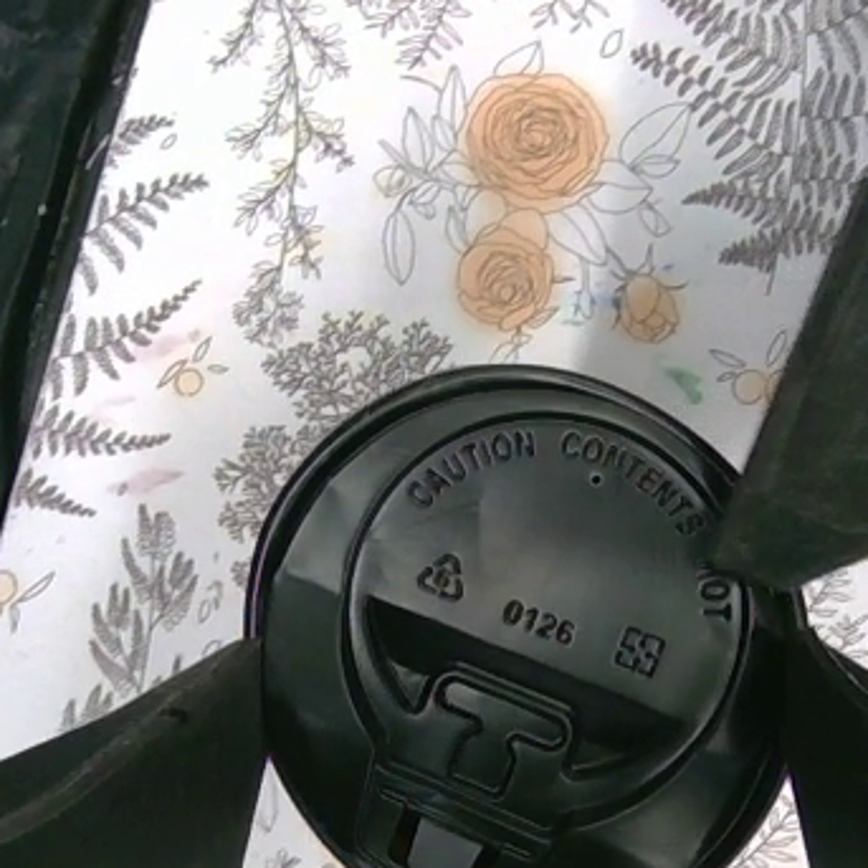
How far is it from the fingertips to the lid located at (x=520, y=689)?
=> 0.4cm
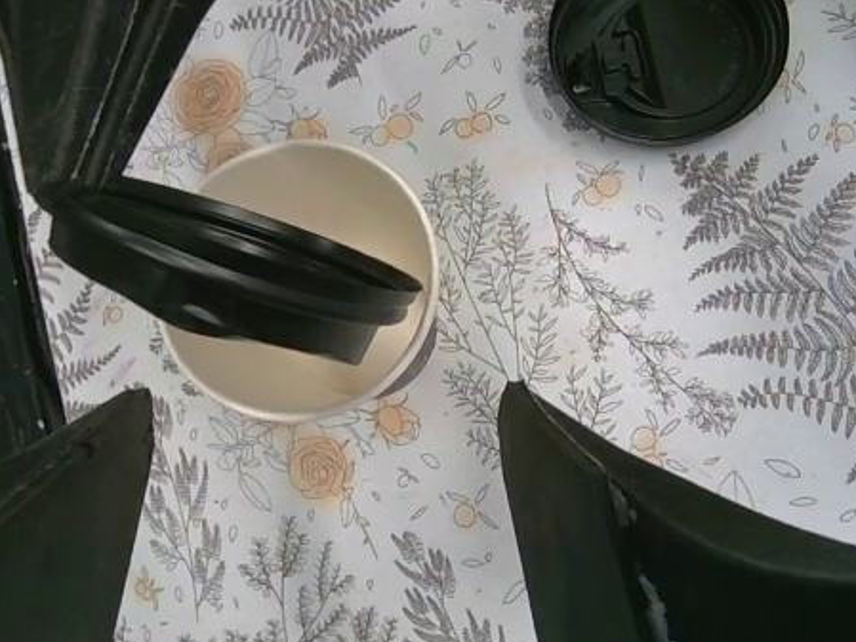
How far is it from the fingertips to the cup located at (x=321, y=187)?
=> 12.1cm
